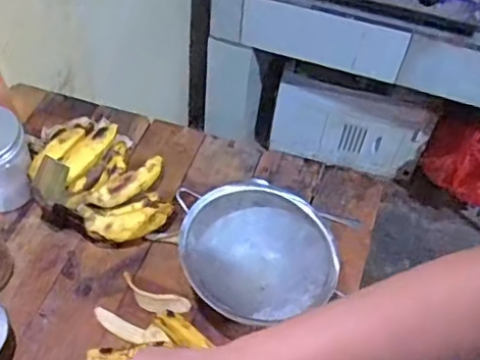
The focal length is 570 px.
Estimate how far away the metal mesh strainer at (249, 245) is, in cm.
65.1
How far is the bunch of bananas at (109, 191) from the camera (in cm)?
72.8
